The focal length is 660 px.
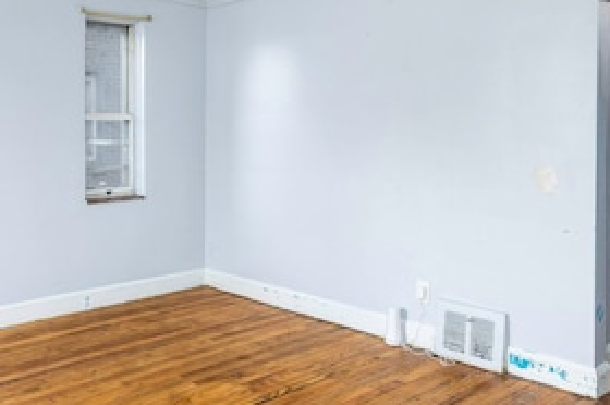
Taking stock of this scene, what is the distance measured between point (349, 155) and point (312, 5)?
3.57ft

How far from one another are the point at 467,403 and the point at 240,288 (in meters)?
2.24

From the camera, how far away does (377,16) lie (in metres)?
4.15

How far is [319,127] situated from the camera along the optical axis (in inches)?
180

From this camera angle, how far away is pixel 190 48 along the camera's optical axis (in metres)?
5.17

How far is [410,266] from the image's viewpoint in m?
4.18

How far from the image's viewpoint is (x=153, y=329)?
4.33 m

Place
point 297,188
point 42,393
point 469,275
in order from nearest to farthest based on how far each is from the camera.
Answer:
1. point 42,393
2. point 469,275
3. point 297,188

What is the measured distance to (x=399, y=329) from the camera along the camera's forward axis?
164 inches

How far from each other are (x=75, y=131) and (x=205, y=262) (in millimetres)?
1634

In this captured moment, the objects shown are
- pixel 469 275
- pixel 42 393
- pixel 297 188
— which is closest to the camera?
pixel 42 393

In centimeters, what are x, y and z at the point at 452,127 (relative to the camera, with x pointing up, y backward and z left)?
(45, -389, -83)

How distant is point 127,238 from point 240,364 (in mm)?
1588

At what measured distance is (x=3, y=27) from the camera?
3.99 meters

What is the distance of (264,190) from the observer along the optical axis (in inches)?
197

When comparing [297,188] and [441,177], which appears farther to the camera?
[297,188]

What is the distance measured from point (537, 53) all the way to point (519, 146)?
19.5 inches

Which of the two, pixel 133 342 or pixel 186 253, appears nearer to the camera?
pixel 133 342

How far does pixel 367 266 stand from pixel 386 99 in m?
1.09

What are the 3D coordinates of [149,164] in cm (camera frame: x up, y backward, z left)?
(30, -499, 122)

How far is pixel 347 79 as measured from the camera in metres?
4.37

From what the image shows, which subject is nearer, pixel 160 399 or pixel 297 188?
pixel 160 399

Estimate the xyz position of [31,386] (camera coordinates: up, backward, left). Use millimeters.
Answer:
(-948, -3373, 1426)
